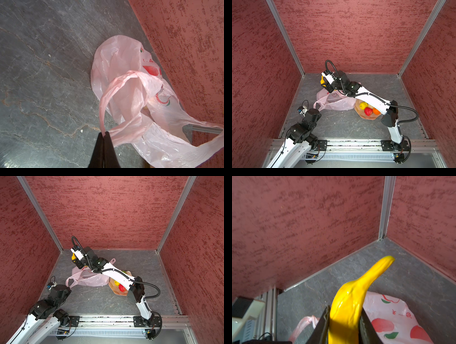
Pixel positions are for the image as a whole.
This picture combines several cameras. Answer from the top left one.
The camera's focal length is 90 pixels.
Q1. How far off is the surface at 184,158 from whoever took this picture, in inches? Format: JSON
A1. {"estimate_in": 7.9}

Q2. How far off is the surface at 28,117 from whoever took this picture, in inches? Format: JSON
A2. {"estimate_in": 6.7}

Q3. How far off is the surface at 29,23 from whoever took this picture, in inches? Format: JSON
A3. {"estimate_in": 7.7}

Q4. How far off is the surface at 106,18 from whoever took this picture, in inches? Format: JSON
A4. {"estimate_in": 14.1}

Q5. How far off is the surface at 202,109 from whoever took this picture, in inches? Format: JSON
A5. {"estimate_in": 28.4}

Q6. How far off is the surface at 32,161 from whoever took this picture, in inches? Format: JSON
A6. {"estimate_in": 6.5}

